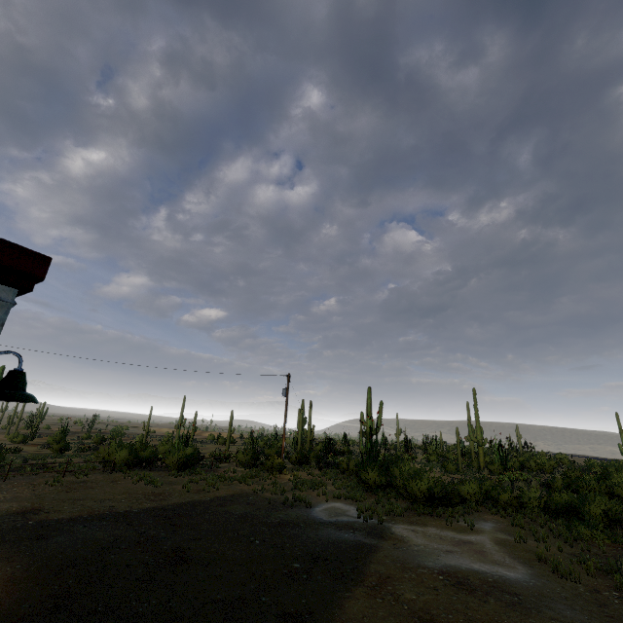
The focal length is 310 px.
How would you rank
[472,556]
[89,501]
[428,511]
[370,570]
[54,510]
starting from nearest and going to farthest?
1. [370,570]
2. [472,556]
3. [54,510]
4. [89,501]
5. [428,511]

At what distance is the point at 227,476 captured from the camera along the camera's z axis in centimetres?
2067

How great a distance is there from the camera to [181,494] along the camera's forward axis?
1614 cm

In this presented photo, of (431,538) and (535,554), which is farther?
(431,538)

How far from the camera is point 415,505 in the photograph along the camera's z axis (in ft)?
54.4

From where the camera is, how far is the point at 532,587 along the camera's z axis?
835 centimetres

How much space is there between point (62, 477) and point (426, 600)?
19.8 m

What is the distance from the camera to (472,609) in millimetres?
6977

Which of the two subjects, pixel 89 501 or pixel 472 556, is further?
pixel 89 501

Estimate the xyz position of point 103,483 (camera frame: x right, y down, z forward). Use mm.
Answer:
(-11394, 9420, 17078)

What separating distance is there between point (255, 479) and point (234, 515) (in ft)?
33.3

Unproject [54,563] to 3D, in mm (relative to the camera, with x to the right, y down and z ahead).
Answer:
(-6154, 6014, 7445)

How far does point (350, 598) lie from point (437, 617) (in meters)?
1.85

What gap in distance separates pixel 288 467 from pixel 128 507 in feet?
55.9

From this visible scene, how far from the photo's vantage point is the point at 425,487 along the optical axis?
16391mm

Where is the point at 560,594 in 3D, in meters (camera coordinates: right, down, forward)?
(6.43, 7.31, 8.05)

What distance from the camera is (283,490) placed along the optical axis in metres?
18.4

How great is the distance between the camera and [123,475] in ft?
63.0

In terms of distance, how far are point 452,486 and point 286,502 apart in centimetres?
969

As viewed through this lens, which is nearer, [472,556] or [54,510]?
[472,556]

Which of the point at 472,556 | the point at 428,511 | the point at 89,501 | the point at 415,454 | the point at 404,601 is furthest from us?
the point at 415,454

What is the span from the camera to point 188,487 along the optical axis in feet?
55.2

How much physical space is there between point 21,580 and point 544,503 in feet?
76.7
